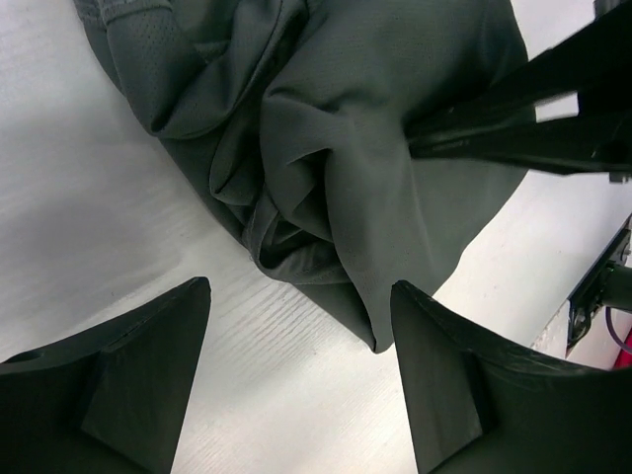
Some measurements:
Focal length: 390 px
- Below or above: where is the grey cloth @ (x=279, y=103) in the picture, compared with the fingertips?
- Above.
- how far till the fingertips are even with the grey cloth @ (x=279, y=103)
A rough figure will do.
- Roughly 4 centimetres.
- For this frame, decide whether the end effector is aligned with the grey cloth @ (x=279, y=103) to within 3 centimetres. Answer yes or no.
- No.
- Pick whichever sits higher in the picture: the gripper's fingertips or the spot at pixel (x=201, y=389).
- The gripper's fingertips.
